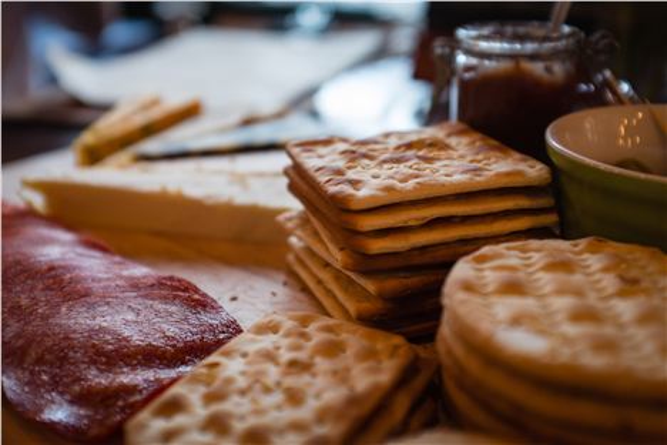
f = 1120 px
camera to the square cracker at (392,260) distance pls
Measure in cm. Round it. Answer: roughly 36 centimetres
need distance the square cracker at (392,260) to the spot at pixel (198,333)
Measure in cm. Round it. Answer: roughly 7 centimetres
Compared with the stack of crackers at (405,217), is the white paper sheet farther from the camera? Answer: yep
So how far away from us is the wedge of cheese at (166,203) in this picture in cm? Round it. Answer: roughly 47 centimetres
How far into the scene is the spot at pixel (198,333), counting from the camera in cm? Round it. Answer: roughly 36 centimetres
So how far away from us is the spot at pixel (191,211) in this picture in cm? Round it. Answer: roughly 47 centimetres
Which is closer to the camera if you compare the spot at pixel (97,207) and the spot at pixel (662,116)? Answer: the spot at pixel (662,116)
